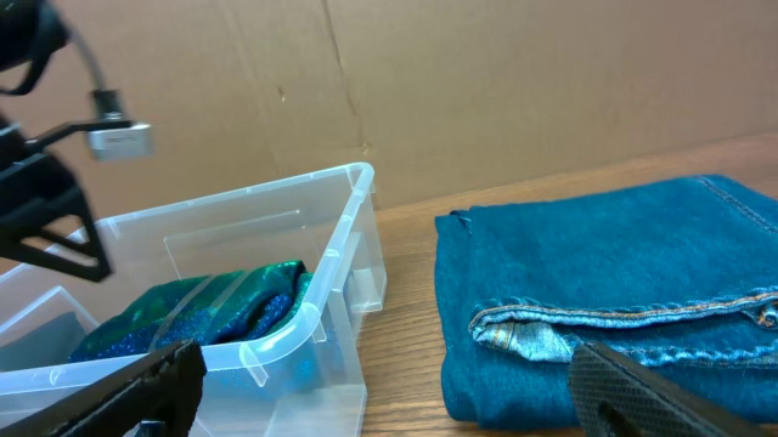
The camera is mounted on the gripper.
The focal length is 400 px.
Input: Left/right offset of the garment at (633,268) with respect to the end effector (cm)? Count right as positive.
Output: 18.9
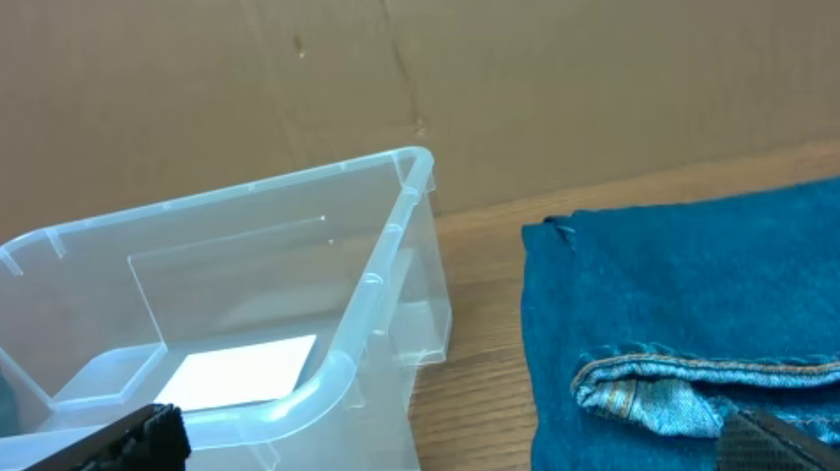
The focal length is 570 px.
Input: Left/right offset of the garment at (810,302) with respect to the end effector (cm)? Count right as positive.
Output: 18.8
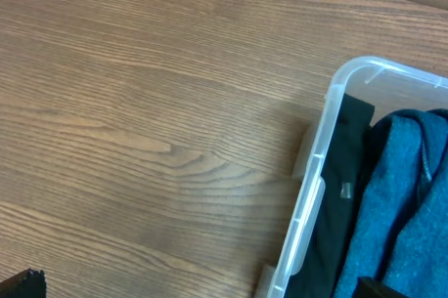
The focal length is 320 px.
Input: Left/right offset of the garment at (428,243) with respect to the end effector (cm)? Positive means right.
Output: 17.1
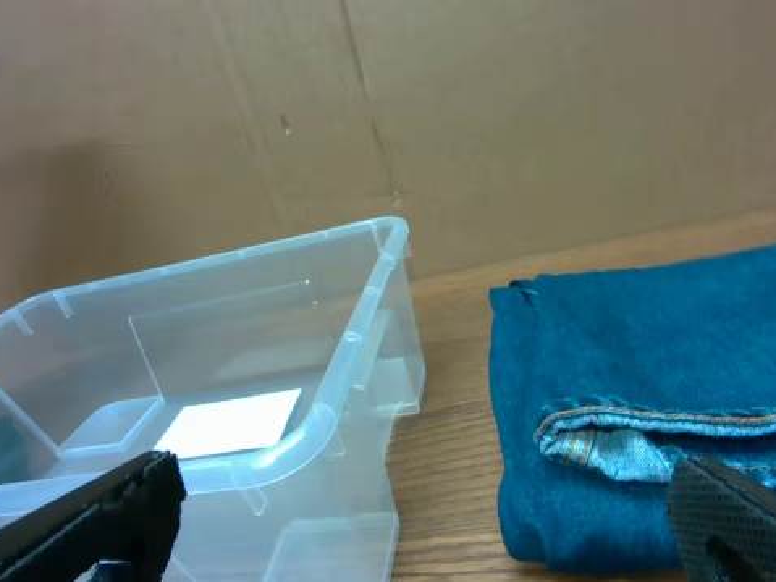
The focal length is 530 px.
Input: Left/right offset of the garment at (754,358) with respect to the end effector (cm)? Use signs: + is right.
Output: 18.9
